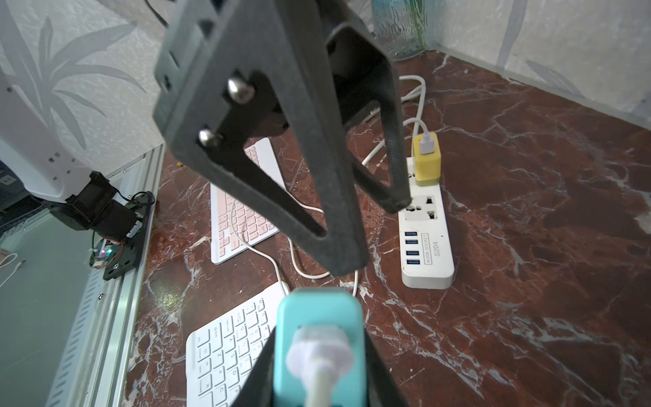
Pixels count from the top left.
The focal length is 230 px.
**which is deeper the spot at <537, 136> or the spot at <228, 81>**
the spot at <537, 136>

**which is deeper the spot at <371, 347> or the spot at <220, 365>**
the spot at <220, 365>

**which is deeper the spot at <170, 137> or the spot at <586, 358>**
the spot at <586, 358>

**Tell me the distance from the viewpoint to the spot at <498, 252>. (Unit: mm) Roughly is fine.**
244 millimeters

**distance from the spot at <371, 347> to the spot at <498, 252>? (Unit: mm) Roughly is fine.**
245 millimeters

